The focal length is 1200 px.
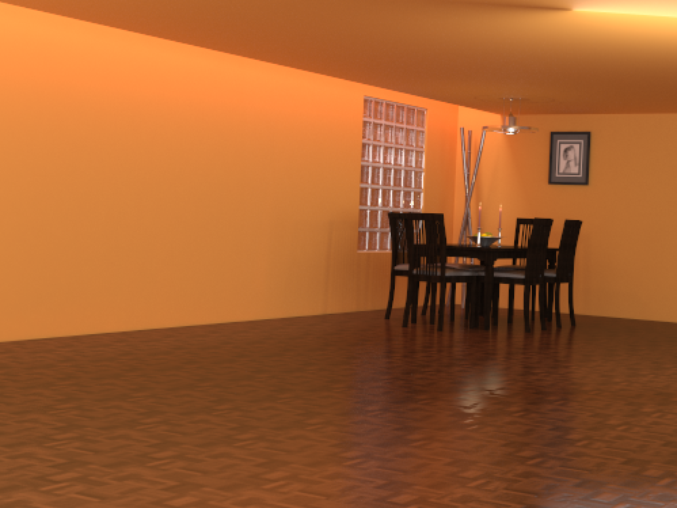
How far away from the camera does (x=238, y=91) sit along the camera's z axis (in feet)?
26.6

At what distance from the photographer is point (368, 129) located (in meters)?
9.63

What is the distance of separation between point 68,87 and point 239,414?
3.00 m

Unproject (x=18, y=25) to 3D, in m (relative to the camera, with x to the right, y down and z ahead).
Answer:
(-1.72, -1.23, 6.44)

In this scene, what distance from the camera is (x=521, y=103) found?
379 inches

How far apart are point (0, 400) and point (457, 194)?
22.5 feet

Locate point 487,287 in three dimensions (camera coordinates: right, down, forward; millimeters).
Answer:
(1038, 230, 8378)

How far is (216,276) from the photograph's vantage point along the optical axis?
803cm

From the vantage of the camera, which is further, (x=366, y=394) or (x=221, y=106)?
(x=221, y=106)

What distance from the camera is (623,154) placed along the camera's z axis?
398 inches

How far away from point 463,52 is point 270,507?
167 inches

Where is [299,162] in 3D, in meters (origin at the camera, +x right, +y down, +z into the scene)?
(-0.29, -0.67, 8.79)

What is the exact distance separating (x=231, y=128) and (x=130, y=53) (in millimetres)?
1082

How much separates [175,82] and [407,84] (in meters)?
1.86

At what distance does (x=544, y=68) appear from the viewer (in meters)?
7.39

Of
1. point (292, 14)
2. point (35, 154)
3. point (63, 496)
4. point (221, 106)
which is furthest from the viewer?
point (221, 106)

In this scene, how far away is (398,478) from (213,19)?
323 centimetres

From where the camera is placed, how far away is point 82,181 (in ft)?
22.7

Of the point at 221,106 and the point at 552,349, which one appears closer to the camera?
the point at 552,349

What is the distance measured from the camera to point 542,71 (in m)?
7.53

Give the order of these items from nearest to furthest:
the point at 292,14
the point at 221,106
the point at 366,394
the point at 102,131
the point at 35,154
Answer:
the point at 366,394, the point at 292,14, the point at 35,154, the point at 102,131, the point at 221,106

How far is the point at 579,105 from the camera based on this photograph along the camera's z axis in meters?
9.54

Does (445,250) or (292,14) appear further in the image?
(445,250)
